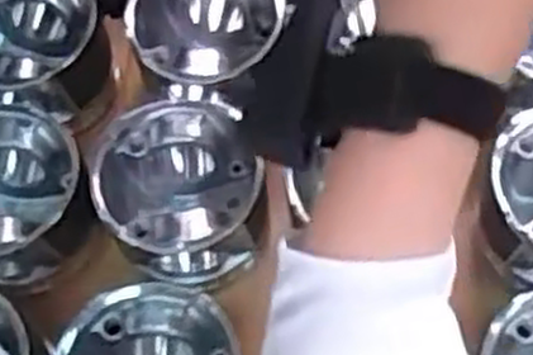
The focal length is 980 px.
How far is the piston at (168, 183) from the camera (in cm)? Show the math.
Edges: (177, 99), (177, 284)
Real size ≈ 10.8 cm
Size in the image = 284 - 99 = 185 px
Depth = focal length · real size / size in the image = 980 · 10.8 / 185 = 57.2 cm
